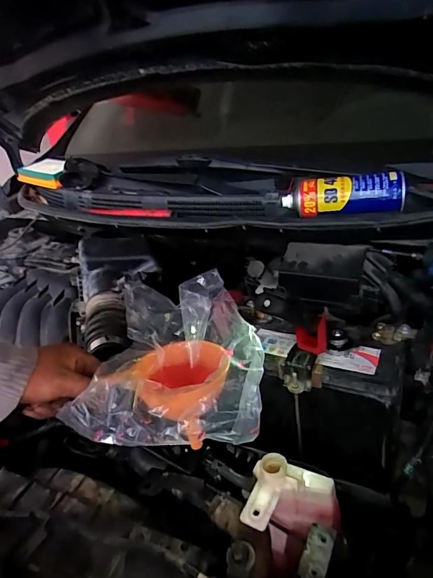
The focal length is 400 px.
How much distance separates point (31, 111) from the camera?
3.118 feet

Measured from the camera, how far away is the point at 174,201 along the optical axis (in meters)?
0.795

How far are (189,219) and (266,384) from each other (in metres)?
0.340

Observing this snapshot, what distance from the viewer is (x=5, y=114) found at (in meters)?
0.999

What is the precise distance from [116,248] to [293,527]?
509 mm

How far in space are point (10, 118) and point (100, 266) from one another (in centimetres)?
60.1

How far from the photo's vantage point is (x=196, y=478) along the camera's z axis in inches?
18.35

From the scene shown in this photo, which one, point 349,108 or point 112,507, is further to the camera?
point 349,108

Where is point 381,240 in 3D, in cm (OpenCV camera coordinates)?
(27.8, -8.2, 66.8)

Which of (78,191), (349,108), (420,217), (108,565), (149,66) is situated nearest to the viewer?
(108,565)

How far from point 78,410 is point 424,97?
2.426ft

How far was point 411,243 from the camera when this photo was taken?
2.180ft

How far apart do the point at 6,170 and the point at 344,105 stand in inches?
38.37

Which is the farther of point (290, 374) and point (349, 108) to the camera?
point (349, 108)

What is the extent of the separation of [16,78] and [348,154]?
73.7 cm

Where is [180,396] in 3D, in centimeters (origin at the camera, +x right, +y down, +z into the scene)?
(-3.6, 10.7, 39.3)

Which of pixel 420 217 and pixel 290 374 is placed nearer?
pixel 290 374

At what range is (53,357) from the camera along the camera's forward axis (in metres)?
0.415

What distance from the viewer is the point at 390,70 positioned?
668 mm

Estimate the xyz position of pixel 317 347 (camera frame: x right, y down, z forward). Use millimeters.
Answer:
(135, 78, 530)

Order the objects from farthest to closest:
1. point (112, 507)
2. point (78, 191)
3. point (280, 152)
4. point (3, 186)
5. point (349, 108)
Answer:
point (3, 186)
point (349, 108)
point (78, 191)
point (280, 152)
point (112, 507)

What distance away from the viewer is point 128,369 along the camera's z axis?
45.1cm

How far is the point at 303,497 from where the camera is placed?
44.7 centimetres
